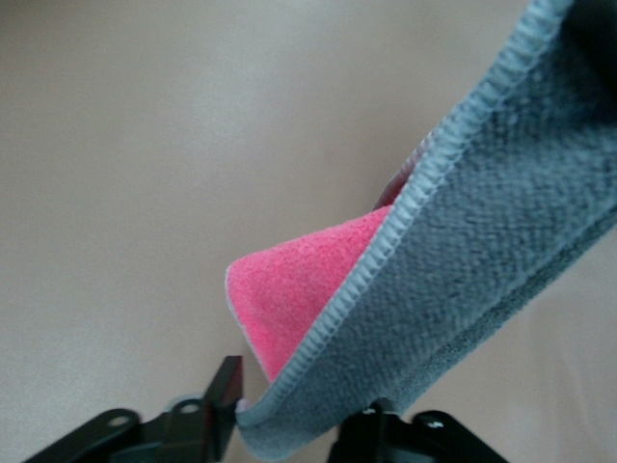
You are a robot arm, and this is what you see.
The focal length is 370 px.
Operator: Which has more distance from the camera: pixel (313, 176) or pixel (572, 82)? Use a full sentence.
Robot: Of pixel (572, 82) and pixel (313, 176), the more remote from the camera is pixel (313, 176).
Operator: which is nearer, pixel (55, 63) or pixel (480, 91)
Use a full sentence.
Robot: Out of pixel (55, 63) and pixel (480, 91), closest to the camera is pixel (480, 91).
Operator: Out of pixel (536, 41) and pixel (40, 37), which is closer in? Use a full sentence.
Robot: Depth-wise, of pixel (536, 41) and pixel (40, 37), the nearer is pixel (536, 41).
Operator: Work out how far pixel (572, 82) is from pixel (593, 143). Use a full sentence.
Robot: A straight line from pixel (572, 82) to pixel (593, 143) would be 0.014 m long.
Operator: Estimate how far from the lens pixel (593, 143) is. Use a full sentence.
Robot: The camera depth at pixel (593, 143) is 0.076 m.
